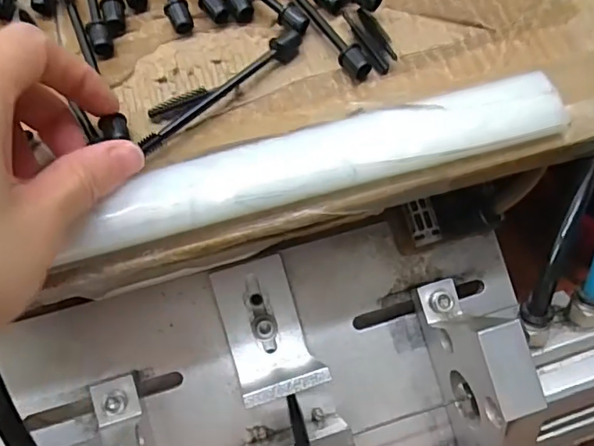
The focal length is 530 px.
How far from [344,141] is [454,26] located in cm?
8.5

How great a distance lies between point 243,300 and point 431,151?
12.2 centimetres

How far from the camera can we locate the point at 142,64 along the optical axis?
0.231 metres

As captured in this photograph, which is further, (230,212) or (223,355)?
(223,355)

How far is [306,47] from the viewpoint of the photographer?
232 mm

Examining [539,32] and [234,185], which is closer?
[234,185]

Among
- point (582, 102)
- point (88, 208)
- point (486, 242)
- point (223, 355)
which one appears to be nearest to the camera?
point (88, 208)

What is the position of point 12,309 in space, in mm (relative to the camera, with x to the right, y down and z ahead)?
(-73, 22, 135)

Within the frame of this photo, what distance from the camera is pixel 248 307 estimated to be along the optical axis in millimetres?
265

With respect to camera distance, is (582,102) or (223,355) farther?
(223,355)

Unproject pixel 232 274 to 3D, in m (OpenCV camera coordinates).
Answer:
(-0.033, 0.026, 0.267)

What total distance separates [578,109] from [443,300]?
10.9cm

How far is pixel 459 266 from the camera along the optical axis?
290 mm

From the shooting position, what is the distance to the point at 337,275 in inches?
11.07

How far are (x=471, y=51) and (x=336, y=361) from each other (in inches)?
6.46

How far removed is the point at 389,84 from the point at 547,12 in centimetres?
8.5

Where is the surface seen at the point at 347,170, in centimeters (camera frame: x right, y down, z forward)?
(1.9, -1.9, 19.6)

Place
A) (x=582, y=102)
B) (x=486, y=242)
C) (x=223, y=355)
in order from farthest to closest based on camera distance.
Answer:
1. (x=486, y=242)
2. (x=223, y=355)
3. (x=582, y=102)

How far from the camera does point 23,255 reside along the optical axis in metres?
0.139

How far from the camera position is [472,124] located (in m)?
0.201

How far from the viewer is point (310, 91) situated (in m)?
0.222

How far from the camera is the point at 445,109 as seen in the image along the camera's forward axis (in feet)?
0.668
